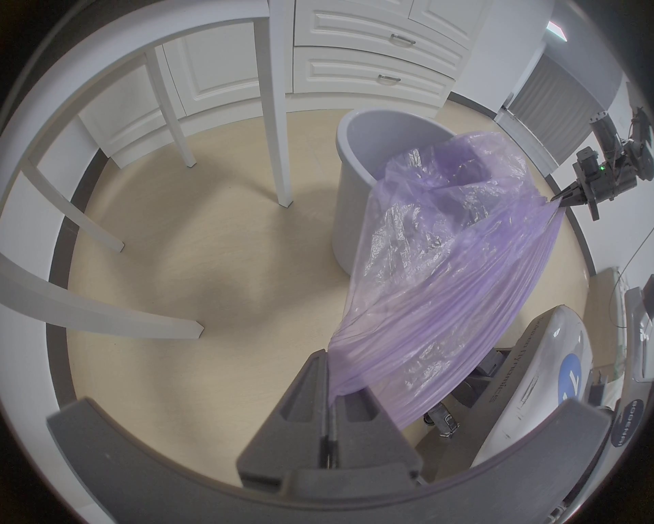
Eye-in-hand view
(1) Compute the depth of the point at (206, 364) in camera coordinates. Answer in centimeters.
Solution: 26.0 centimetres
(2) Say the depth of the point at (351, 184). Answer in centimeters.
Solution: 15.2 centimetres
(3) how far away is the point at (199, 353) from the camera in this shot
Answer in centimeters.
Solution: 26.5 centimetres
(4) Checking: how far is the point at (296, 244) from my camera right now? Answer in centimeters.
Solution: 36.4 centimetres
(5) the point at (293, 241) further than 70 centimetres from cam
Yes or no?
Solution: no
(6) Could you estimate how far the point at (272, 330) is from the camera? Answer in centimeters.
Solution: 29.9 centimetres
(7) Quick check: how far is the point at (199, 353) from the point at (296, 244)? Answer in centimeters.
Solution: 29.2 centimetres
